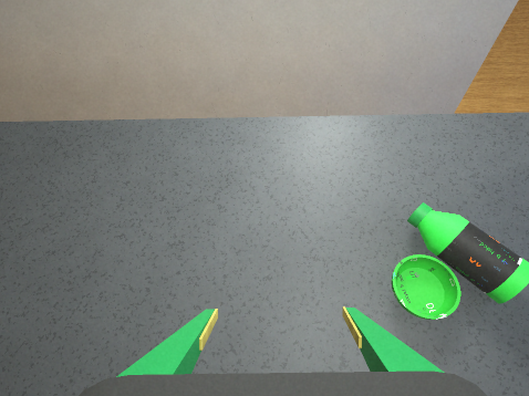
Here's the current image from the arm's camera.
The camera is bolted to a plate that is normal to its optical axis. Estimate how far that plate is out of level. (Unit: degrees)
33
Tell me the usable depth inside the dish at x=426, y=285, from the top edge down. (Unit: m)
0.018
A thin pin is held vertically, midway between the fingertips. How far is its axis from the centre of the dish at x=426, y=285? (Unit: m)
0.163
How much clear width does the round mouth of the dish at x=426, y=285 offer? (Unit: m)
0.065
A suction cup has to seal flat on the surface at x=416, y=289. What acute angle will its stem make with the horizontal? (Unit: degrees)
90
